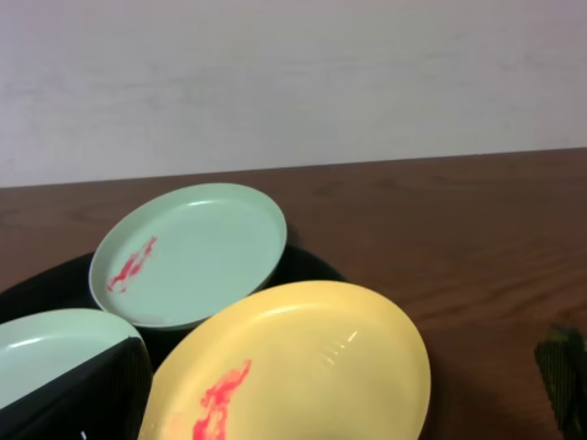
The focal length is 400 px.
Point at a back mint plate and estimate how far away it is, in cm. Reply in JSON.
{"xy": [192, 249], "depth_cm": 39.4}
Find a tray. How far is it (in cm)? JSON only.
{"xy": [23, 293], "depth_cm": 35.7}
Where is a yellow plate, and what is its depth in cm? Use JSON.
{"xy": [302, 356], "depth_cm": 28.3}
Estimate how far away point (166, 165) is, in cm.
59.7
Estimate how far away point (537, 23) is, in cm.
51.9
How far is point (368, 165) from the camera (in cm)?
59.3
